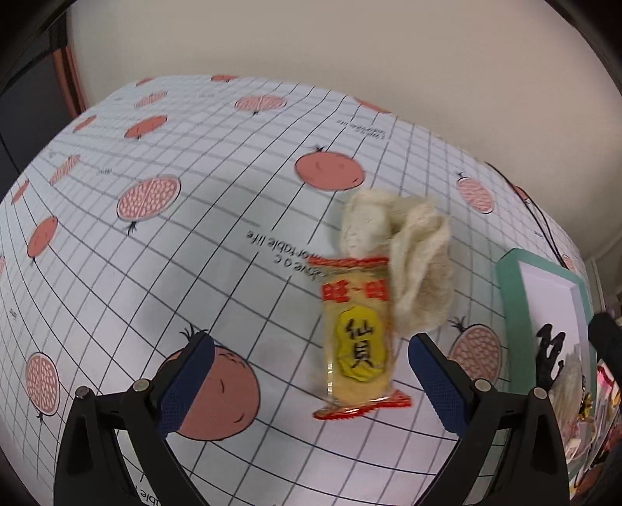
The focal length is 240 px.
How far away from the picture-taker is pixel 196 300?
0.476 ft

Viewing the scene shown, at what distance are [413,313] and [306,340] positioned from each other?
66 millimetres

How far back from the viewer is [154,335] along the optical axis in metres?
0.129

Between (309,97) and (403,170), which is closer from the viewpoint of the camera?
(403,170)

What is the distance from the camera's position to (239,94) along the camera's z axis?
0.968 ft

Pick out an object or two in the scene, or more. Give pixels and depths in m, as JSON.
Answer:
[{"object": "loofah", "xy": [408, 269], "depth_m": 0.123}, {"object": "snack packet", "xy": [358, 341], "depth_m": 0.118}]

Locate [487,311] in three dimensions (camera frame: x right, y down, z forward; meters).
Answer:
(0.158, 0.038, 0.167)

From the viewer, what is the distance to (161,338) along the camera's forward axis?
0.129 meters

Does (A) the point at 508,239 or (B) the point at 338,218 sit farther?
(A) the point at 508,239

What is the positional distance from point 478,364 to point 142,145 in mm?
427

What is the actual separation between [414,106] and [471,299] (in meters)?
0.346

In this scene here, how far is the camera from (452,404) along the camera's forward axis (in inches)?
2.50

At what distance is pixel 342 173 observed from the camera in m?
0.219

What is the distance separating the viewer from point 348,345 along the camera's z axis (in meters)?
0.118

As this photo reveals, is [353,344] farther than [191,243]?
No

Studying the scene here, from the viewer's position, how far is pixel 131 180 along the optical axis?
19.1cm

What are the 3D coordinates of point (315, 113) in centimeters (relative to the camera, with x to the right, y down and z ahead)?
(0.7, -21.0, 27.7)

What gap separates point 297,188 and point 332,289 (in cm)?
10.9
